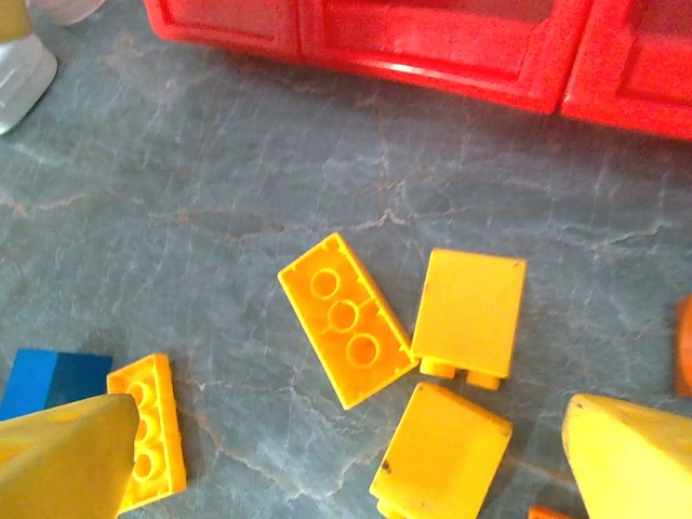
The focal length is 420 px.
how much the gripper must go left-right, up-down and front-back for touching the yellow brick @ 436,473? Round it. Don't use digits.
Three centimetres to the right / four centimetres down / two centimetres forward
